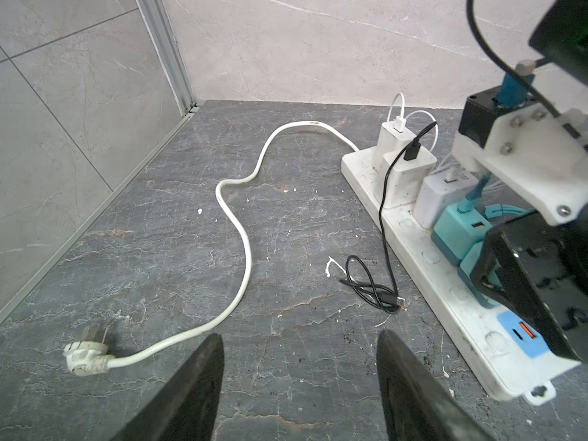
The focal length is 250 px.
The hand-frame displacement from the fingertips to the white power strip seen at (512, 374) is 16 cm to the right, 10 cm down and 5 cm forward.
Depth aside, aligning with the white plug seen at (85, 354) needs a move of 20 cm to the left and 13 cm down.
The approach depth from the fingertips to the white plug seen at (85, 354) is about 9 cm.
